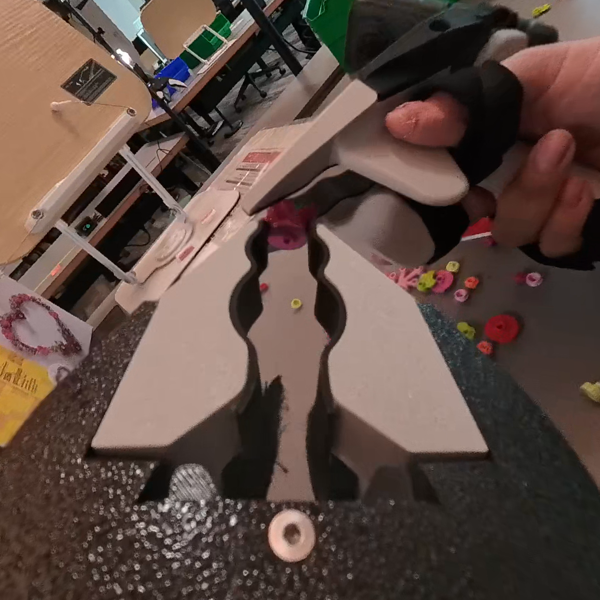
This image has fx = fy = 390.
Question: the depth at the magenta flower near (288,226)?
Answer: 5.7 inches or so.

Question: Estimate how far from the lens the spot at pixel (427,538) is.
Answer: About 2.1 inches from the camera.

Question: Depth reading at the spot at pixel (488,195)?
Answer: It's about 6.9 inches away.

